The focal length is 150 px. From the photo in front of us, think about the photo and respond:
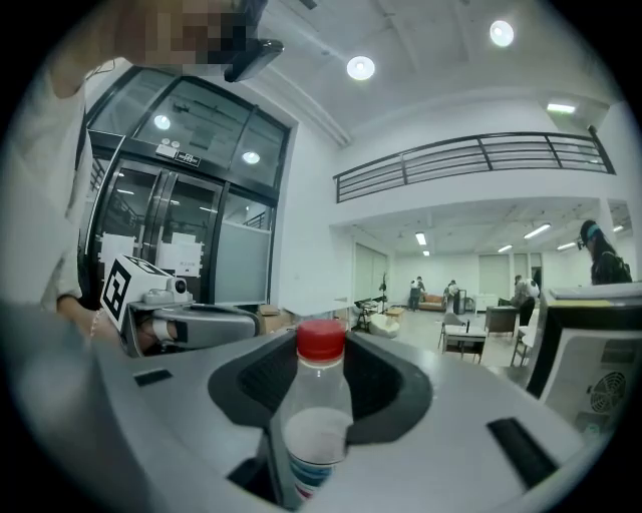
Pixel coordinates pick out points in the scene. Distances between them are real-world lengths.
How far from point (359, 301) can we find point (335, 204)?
10.135 feet

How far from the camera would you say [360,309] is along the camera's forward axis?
4017mm

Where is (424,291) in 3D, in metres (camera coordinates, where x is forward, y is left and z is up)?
(6.013, -4.602, -1.512)

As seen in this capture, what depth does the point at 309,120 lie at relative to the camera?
2936 millimetres

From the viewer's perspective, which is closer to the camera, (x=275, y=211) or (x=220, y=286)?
(x=220, y=286)

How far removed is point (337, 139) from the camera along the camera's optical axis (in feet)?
11.391

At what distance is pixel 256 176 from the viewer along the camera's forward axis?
237.2 centimetres

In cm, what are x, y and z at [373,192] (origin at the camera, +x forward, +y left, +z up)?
(271.2, -97.6, 126.3)

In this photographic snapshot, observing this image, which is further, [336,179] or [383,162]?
[336,179]

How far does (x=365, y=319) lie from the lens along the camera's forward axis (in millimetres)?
3875

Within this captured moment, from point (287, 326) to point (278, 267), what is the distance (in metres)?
0.948

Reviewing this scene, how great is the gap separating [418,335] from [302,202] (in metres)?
4.349

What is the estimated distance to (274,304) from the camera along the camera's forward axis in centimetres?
238.9

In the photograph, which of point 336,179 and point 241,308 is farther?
point 336,179

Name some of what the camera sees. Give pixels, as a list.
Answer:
- red cap [322, 341]

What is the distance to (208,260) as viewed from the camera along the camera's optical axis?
179.7 cm

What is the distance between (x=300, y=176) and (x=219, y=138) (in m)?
1.630

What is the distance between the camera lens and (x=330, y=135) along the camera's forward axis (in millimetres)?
3398
